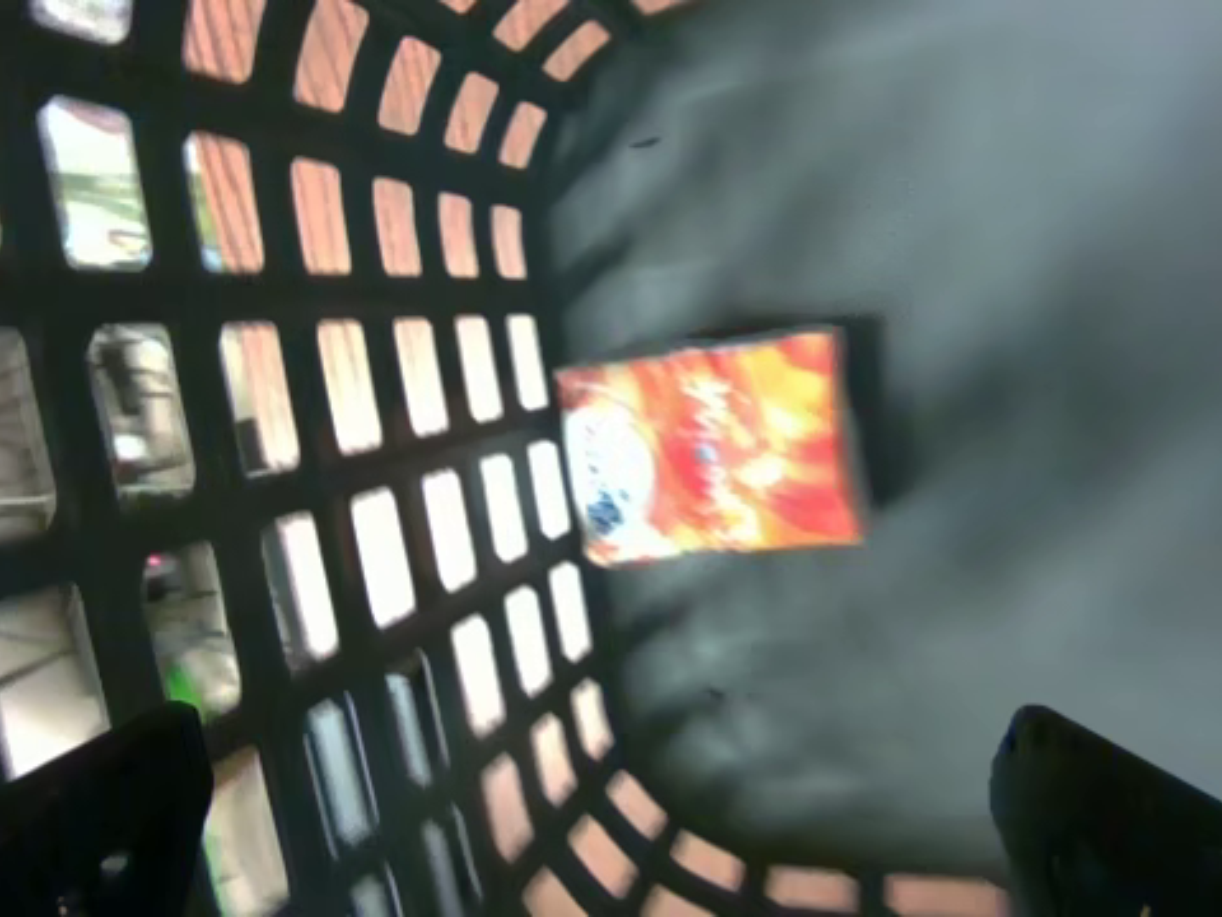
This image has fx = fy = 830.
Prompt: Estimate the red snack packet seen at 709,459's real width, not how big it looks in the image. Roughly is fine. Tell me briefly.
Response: I'd estimate 70 millimetres.

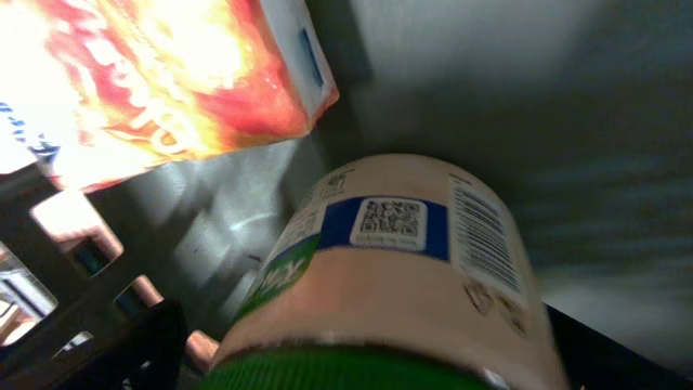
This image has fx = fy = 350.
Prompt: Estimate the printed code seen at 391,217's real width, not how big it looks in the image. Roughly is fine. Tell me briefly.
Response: I'd estimate 14 millimetres.

